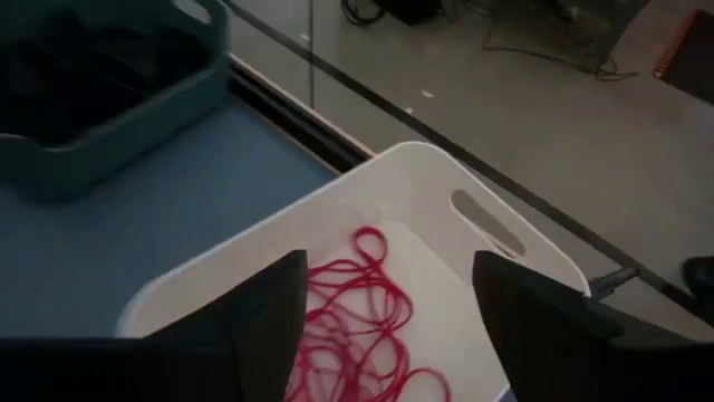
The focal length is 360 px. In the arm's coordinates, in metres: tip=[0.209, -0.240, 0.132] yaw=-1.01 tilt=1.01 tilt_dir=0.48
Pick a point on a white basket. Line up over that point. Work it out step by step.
White basket: pixel (469, 212)
Where the gripper would land: (347, 369)
Error right in the image ≈ 0.072 m
Error up in the image ≈ 0.086 m
Image right, in the arm's axes = (cos(yaw), sin(yaw)) = (cos(-1.01), sin(-1.01)) = (0.532, -0.847)
Image up, in the arm's axes = (-sin(yaw), cos(yaw)) = (0.847, 0.532)
Move = error right × image right + error up × image up = 0.072 × (0.532, -0.847) + 0.086 × (0.847, 0.532) = (0.111, -0.015) m
New position = tip + move = (0.209, -0.240) + (0.111, -0.015) = (0.320, -0.255) m
Distance to move = √(0.111² + (-0.015)²) = 0.112 m
Lined up before the move (within 0.02 m)? 0.112 ≥ 0.02, so no
